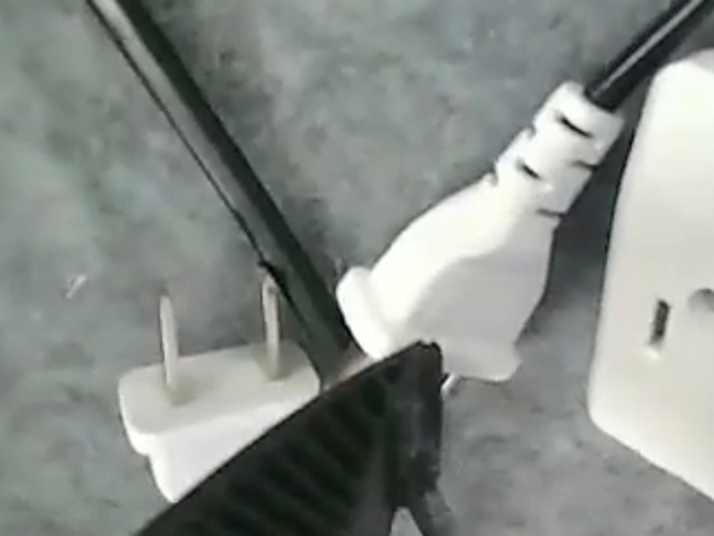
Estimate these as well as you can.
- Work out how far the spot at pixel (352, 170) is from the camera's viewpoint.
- 12.6 cm
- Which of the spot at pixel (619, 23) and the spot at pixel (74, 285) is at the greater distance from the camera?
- the spot at pixel (74, 285)
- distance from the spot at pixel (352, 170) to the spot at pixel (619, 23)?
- 3.7 cm
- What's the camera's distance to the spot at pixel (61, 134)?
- 12.9 cm
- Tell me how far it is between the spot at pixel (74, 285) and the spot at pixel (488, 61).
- 6.3 cm
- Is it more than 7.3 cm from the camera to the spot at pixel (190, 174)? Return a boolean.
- true
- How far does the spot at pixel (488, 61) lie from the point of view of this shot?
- 11.5 cm
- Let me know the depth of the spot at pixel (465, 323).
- 13.2 cm
